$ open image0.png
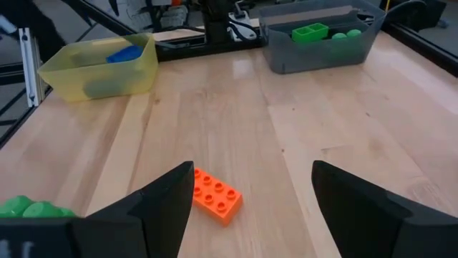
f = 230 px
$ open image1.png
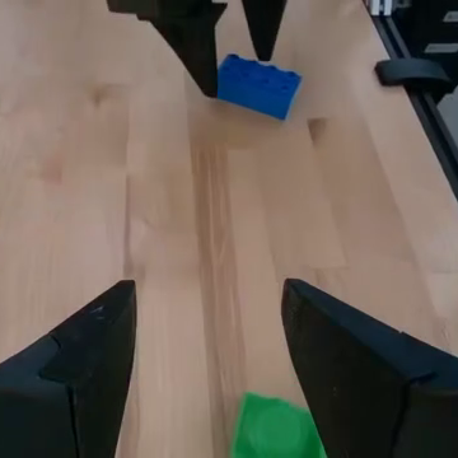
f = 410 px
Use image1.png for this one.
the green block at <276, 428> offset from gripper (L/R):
Right: 3.5 cm.
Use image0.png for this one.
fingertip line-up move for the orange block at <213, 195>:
Left: 2.6 cm and down: 8.5 cm.
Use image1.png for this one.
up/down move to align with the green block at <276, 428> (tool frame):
Down: 8.3 cm.
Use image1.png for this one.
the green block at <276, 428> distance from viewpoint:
17.6 cm.
